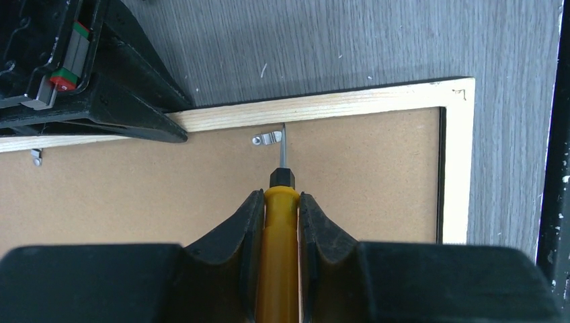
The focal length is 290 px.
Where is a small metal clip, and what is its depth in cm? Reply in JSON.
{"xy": [267, 138], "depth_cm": 19.8}
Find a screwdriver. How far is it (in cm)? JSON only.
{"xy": [277, 287], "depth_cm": 9.9}
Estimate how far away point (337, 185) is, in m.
0.202
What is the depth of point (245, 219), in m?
0.102
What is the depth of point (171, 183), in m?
0.222
